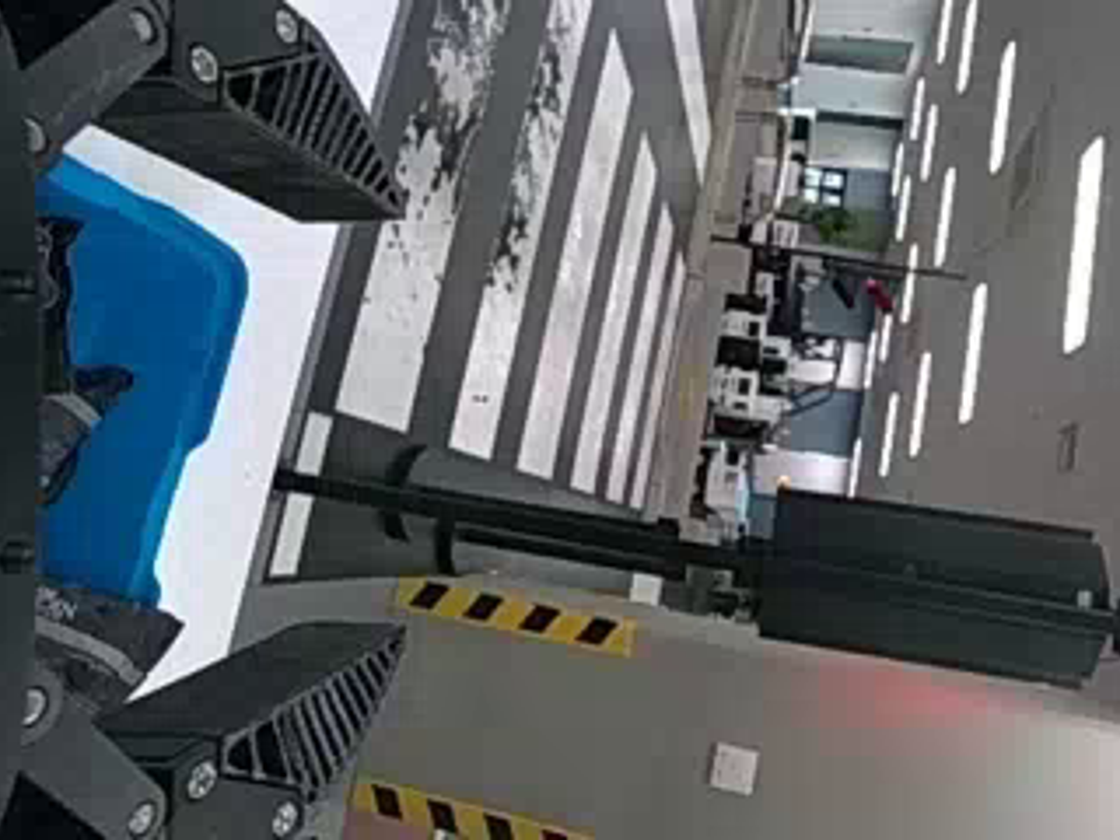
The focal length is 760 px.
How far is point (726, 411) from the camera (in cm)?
997.9
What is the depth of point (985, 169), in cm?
765.4
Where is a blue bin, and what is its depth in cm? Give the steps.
Location: (155, 271)
Edge pixels: (143, 196), (147, 602)
Span in the image = √((147 − 143)² + (602 − 196)²) = 406 px
True span ≈ 23.0 cm
Distance = focal length × true span / span in the image = 760 × 23.0 / 406 = 43.1 cm
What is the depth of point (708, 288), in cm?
760.6
